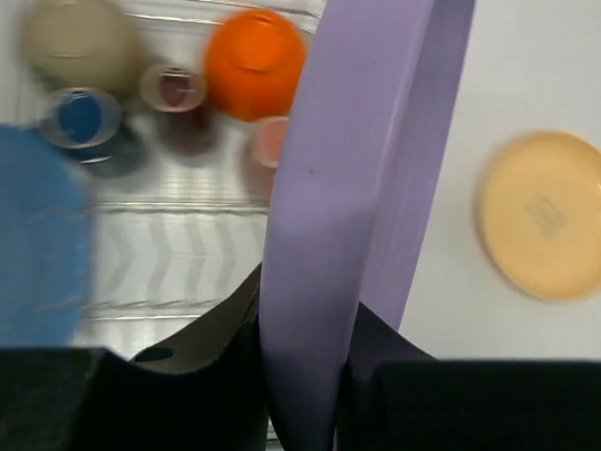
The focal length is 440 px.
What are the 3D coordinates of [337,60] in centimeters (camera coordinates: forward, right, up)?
(7.5, 0.6, 2.9)

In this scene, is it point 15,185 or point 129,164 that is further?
point 129,164

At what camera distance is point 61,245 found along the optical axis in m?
0.381

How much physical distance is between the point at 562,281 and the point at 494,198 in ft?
0.421

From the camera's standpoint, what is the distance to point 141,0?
0.472m

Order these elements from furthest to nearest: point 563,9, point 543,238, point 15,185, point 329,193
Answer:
point 563,9 → point 543,238 → point 15,185 → point 329,193

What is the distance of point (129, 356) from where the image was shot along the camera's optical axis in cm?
43.7

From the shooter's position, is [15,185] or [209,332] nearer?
[209,332]

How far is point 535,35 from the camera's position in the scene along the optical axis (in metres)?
0.547

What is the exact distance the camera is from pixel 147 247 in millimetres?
451

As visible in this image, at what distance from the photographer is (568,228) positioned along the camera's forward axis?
20.67 inches

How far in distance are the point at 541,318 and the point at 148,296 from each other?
447 mm

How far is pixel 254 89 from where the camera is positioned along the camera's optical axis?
0.411 metres

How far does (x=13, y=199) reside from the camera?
328 millimetres

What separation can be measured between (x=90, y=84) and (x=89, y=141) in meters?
0.067

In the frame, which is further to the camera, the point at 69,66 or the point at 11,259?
the point at 69,66

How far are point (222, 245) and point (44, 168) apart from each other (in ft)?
0.581

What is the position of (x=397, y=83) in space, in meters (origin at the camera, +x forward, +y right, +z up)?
(0.071, 0.016, 0.023)

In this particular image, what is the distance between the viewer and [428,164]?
223 mm

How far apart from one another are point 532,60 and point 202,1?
16.26 inches

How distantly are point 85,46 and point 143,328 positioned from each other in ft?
0.872

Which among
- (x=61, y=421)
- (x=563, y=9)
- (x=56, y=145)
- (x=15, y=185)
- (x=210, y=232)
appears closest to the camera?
(x=61, y=421)

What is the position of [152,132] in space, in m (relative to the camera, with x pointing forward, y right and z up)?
(0.462, -0.155, 0.098)
